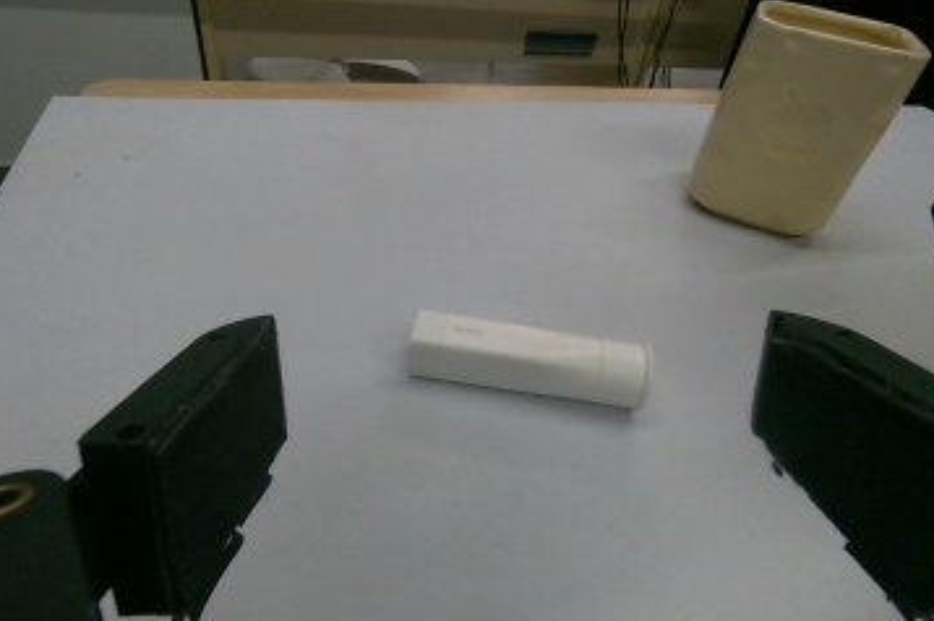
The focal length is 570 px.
[request] In which direction, leftward or rightward from the camera, would a sideways sweep of the cup bring it into contact with the white tube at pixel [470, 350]?
[reply] leftward
[request] Suppose the robot wants the cup dead centre in its view. Should it rotate the camera left or right?
[reply] right
[request] Sweeping your gaze up the frame from its lower edge, which would you notice first, the white tube or the cup?
[reply] the white tube
